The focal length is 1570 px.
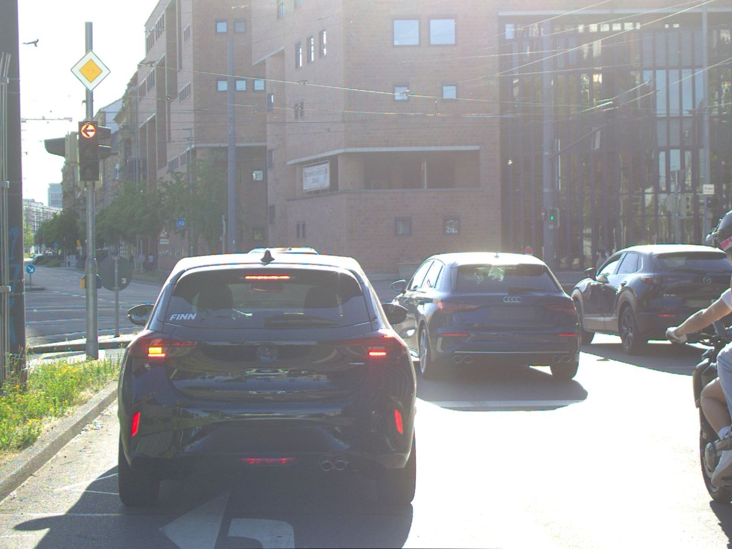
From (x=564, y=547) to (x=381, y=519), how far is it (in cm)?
121

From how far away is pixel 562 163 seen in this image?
69.9m

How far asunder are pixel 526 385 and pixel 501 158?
61.2 meters

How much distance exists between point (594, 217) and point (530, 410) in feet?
205

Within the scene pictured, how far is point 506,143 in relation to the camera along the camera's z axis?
77.8m

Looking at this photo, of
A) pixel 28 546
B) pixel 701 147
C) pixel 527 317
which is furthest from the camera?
pixel 701 147

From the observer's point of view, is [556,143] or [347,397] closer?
[347,397]

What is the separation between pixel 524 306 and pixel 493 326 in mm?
396

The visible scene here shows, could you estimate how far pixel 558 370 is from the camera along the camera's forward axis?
17.3 metres

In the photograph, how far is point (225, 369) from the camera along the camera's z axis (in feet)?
27.7

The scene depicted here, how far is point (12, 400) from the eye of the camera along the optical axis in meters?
13.4

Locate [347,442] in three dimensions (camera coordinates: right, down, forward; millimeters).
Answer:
(-98, 900, 8485)

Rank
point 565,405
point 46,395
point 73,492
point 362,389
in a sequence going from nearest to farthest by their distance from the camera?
1. point 362,389
2. point 73,492
3. point 46,395
4. point 565,405

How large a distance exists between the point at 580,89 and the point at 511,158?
4784 mm

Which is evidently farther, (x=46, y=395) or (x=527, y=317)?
(x=527, y=317)

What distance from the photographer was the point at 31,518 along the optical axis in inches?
350

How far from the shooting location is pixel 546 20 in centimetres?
7897

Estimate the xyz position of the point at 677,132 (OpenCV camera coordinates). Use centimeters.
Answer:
(1492, -673, 7513)

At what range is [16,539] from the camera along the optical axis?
8095 millimetres

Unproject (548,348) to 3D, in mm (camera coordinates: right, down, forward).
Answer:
(1939, 785, 16639)

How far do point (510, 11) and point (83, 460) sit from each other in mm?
68724

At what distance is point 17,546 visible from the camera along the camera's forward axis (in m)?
7.91

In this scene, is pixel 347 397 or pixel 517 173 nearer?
pixel 347 397
